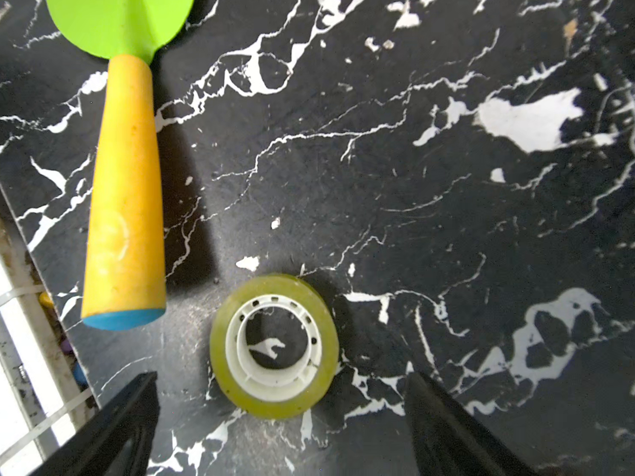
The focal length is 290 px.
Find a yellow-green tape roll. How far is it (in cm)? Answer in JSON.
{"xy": [273, 393], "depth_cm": 10.7}
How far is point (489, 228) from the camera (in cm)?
12.0
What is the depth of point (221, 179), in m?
0.129
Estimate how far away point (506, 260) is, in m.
0.118
